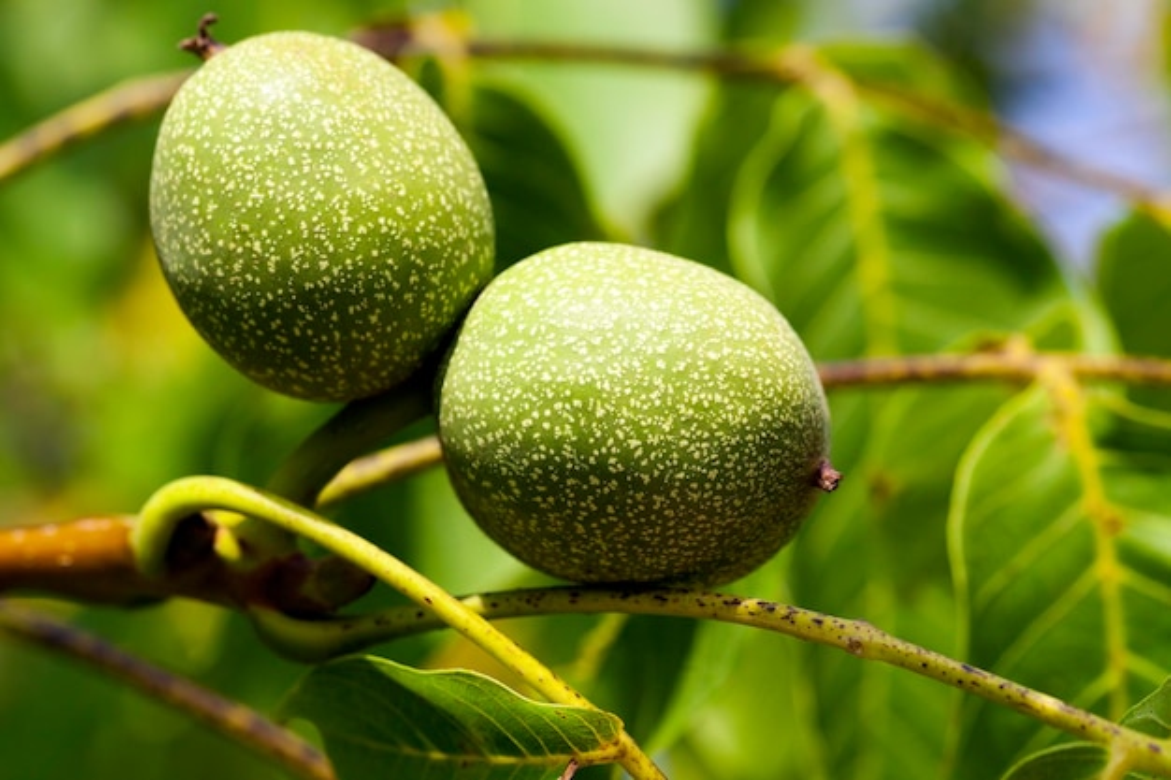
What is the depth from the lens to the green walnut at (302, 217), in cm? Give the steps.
Edge pixels: (325, 34), (325, 403)
Real size parallel to the image plane ≈ 4.3 cm
Size in pixels = 403 − 34 = 369 px
Focal length ≈ 3130 px
Depth = focal length × real size / size in pixels = 3130 × 4.3 / 369 = 36.5 cm
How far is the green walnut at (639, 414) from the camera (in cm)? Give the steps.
Edge pixels: (436, 414), (830, 414)
Real size parallel to the image plane ≈ 4.6 cm
Size in pixels = 830 − 436 = 394 px
Depth = focal length × real size / size in pixels = 3130 × 4.6 / 394 = 36.5 cm
